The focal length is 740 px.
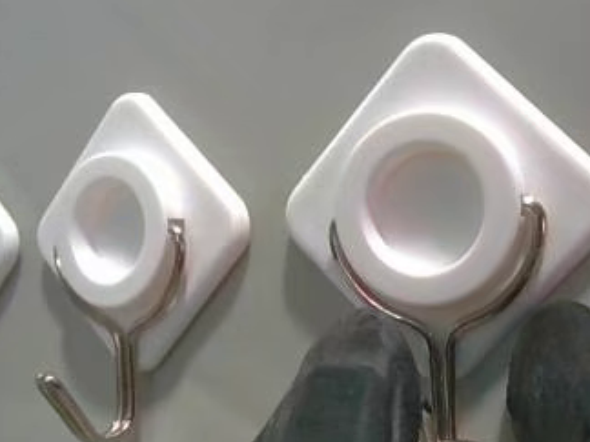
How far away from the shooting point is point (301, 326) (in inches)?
4.77

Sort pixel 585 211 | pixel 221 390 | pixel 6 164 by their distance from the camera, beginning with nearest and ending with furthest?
pixel 585 211 < pixel 221 390 < pixel 6 164

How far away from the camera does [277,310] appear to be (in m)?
0.124

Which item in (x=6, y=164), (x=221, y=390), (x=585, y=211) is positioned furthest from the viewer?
(x=6, y=164)

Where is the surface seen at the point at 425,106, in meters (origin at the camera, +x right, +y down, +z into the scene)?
(0.019, -0.017, 0.111)

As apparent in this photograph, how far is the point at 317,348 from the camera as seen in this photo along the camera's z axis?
0.093 m

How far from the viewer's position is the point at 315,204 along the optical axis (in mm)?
120

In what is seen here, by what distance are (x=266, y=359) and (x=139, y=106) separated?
0.054 m

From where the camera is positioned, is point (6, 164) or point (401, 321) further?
point (6, 164)

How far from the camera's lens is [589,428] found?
0.066 metres

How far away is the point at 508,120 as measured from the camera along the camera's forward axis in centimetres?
10.3

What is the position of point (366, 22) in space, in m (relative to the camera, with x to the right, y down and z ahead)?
(0.012, -0.031, 0.121)

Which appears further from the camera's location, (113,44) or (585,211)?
(113,44)

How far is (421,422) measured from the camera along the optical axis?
0.338ft

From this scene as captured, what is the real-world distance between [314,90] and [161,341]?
0.173 feet

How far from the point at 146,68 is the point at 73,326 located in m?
0.052

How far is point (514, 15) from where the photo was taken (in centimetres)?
10.7

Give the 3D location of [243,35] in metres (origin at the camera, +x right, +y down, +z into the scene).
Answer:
(-0.009, -0.032, 0.136)

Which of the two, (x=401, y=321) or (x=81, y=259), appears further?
(x=81, y=259)

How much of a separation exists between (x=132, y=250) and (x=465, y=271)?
6.9 cm

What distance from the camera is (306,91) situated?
0.126 metres

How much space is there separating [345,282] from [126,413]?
0.054 metres

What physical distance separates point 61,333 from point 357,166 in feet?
0.244
